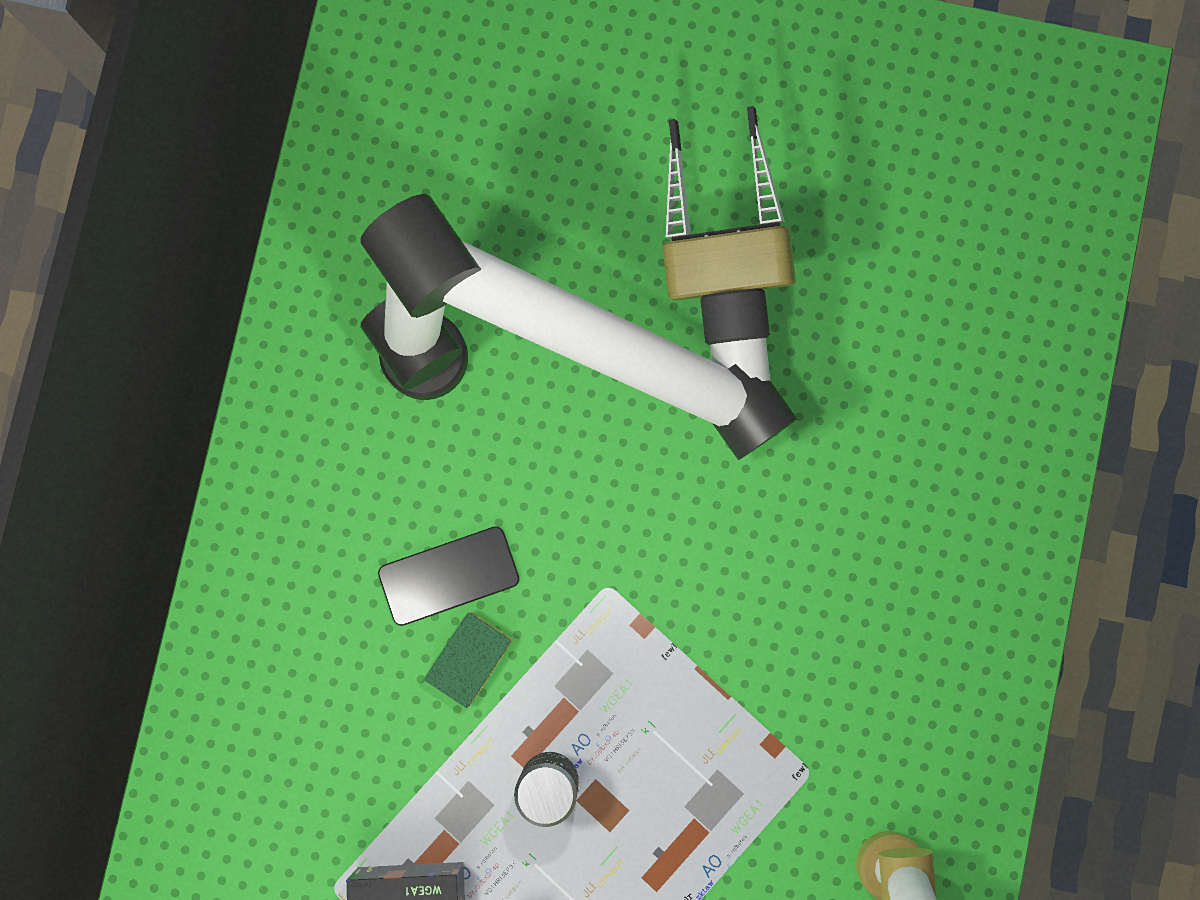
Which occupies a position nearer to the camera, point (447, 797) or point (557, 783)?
point (557, 783)

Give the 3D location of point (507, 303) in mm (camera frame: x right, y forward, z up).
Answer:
(-85, 1330, 135)

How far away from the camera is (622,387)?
168.5cm

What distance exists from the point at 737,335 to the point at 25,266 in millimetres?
1498

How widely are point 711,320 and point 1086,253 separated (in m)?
0.51

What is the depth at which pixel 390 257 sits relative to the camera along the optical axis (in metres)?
1.28

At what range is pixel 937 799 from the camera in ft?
5.37

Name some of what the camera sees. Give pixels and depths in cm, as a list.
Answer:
- phone (448, 576): 165.5 cm
- can (547, 789): 151.8 cm

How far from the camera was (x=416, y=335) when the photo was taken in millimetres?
1449

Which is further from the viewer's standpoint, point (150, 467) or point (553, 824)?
point (150, 467)

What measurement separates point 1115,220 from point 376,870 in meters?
1.13

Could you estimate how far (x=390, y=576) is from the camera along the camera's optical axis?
5.432ft

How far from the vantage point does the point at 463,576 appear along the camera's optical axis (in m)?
1.66

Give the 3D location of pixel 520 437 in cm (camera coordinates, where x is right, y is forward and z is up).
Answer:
(-9.2, 168.0, 1.5)

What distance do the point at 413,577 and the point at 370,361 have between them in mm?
258

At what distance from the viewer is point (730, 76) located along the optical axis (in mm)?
1723

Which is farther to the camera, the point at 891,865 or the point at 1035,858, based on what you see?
the point at 1035,858

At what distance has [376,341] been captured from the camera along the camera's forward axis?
60.61 inches
